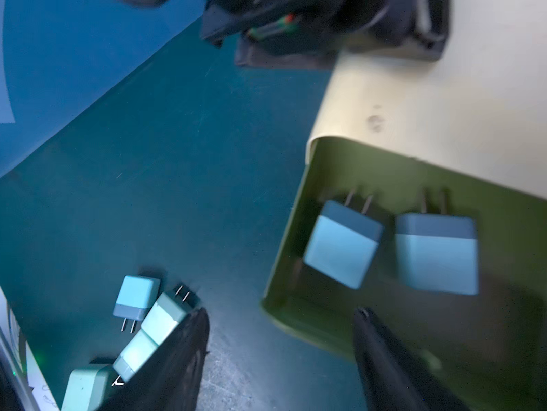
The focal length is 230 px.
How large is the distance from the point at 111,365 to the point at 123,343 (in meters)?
0.025

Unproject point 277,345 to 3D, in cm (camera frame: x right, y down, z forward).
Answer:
(0.5, 16.6, 29.7)

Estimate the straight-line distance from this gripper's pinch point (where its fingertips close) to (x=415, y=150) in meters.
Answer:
0.105

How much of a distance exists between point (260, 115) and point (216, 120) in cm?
7.7

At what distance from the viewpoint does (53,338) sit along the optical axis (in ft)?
1.028

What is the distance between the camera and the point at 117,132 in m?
0.402

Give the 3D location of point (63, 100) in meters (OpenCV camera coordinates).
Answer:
(-0.376, -0.175, 0.405)

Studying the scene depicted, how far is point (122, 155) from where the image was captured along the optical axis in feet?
1.272

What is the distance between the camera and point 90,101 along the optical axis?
0.429 meters

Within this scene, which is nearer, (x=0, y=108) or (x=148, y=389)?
(x=148, y=389)

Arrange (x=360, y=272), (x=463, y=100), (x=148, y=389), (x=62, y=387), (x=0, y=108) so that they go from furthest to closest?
(x=0, y=108) > (x=62, y=387) > (x=360, y=272) > (x=463, y=100) > (x=148, y=389)

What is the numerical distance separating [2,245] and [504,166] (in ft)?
1.938

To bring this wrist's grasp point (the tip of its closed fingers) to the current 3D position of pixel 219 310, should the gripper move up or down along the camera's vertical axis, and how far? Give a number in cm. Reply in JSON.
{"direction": "down", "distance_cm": 8.2}

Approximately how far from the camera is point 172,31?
45.0 centimetres

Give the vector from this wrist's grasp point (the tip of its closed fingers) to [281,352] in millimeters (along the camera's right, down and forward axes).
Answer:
(10, 124, 198)

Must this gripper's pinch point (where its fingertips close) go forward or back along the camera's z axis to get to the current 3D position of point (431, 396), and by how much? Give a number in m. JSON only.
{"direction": "back", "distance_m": 0.033}

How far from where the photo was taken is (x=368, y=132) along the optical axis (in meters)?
0.119

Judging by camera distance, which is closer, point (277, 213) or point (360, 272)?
point (360, 272)

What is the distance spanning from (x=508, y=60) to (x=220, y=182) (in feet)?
1.060

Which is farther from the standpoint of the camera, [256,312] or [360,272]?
[256,312]

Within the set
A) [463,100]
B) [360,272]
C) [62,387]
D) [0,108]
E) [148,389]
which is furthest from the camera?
[0,108]

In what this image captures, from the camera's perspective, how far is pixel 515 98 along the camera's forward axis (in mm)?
118

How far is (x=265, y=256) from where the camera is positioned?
12.94 inches

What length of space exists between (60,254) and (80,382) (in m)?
0.171

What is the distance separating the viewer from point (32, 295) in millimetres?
331

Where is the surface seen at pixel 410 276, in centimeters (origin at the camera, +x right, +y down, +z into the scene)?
(9.1, 4.4, 15.3)

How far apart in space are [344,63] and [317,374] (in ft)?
1.016
